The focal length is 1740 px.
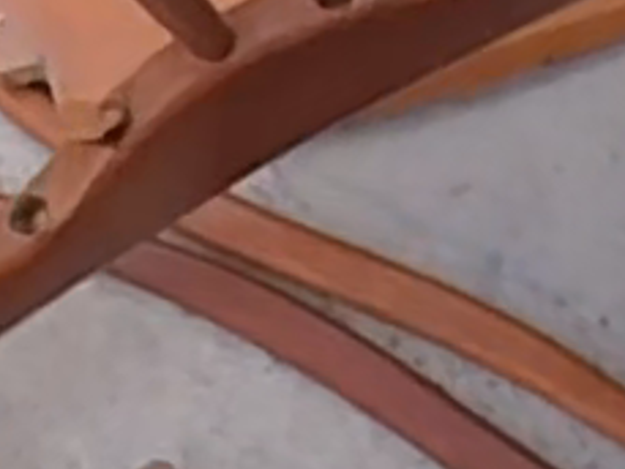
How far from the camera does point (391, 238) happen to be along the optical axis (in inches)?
31.92

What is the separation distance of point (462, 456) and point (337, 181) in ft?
0.469

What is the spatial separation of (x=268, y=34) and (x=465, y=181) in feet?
0.689

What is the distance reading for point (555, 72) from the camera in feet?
2.709

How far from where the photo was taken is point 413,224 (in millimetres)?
813

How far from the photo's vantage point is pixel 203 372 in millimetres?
798

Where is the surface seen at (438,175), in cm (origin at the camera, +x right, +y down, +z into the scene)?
(5.9, -2.8, 82.1)

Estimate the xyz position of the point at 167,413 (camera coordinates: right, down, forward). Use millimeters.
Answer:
(-67, 82, 796)

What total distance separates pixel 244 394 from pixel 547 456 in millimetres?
140

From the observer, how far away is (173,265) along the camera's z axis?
0.800m

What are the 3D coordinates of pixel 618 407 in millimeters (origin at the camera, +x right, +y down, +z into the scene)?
(136, 77, 774)

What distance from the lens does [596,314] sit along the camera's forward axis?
805mm

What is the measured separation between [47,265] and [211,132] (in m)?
0.084

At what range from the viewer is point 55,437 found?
2.604ft

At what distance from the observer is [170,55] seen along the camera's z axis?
25.11 inches

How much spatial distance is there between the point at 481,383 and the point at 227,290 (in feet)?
0.405

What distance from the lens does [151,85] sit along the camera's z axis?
0.640 meters

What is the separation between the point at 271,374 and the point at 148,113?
194mm
